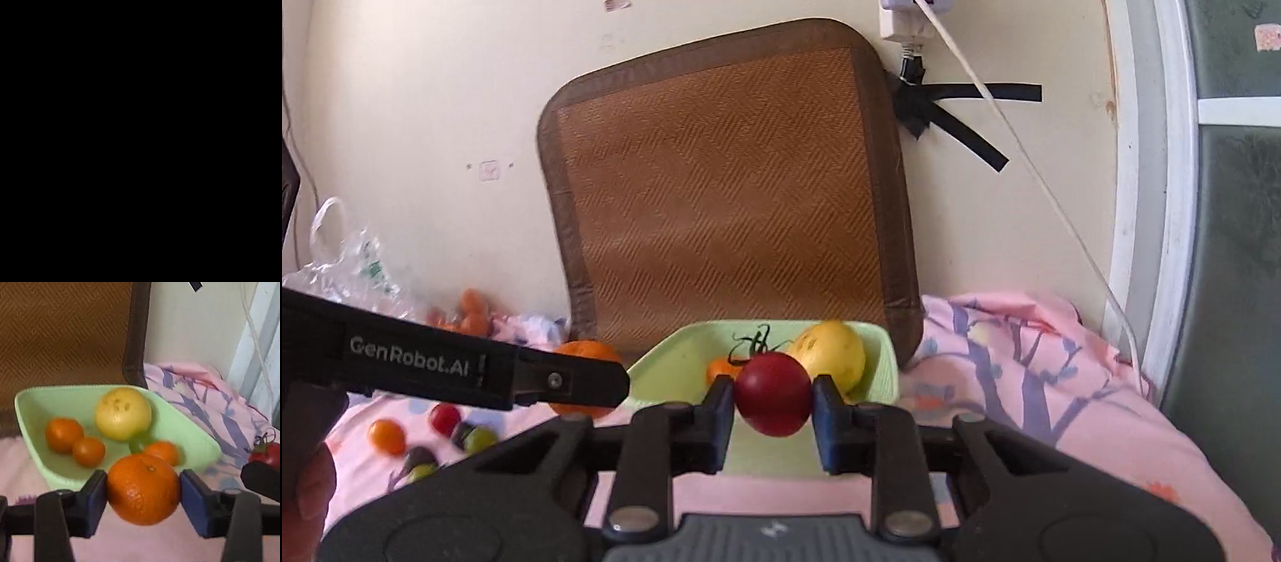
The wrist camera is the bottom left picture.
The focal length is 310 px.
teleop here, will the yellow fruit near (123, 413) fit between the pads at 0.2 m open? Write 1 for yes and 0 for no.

1

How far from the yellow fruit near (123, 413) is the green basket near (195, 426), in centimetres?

7.7 cm.

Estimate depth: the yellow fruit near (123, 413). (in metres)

0.335 m.

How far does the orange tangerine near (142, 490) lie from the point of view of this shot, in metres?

0.133 m.

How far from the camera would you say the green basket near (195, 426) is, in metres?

0.328 m.

